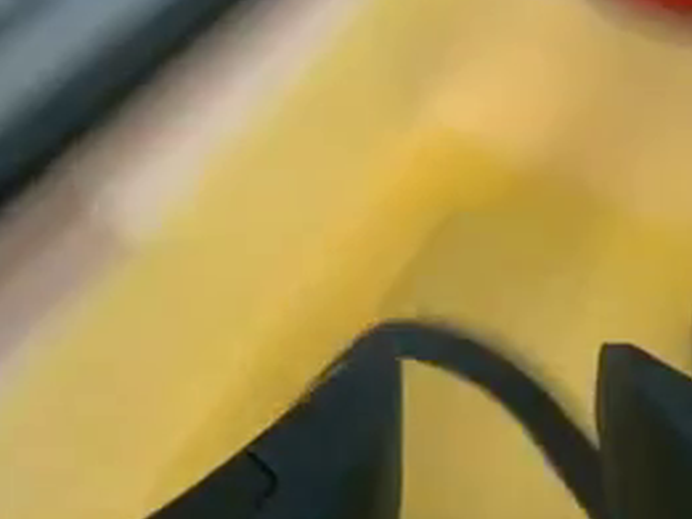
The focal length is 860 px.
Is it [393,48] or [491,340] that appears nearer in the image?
[491,340]

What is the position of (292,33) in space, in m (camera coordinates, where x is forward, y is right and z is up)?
(0.354, -0.021, 0.093)

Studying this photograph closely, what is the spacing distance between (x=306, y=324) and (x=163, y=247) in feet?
0.184

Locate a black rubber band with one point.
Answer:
(483,369)

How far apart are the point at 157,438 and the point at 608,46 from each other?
18.0cm

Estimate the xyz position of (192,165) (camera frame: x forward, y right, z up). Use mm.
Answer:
(313, -54, 34)

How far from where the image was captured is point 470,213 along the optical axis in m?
0.294

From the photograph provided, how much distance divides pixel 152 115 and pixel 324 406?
261 mm

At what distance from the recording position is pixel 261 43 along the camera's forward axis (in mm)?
350

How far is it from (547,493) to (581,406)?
29 millimetres

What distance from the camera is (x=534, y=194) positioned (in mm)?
297

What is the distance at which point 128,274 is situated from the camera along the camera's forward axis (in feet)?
0.930

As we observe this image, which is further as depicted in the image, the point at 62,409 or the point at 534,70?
the point at 534,70

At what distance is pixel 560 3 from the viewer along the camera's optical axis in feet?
0.856

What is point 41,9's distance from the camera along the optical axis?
1.837 meters

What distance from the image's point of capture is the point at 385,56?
287 mm

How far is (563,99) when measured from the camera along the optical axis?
0.943 feet

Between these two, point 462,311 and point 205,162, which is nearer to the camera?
point 462,311
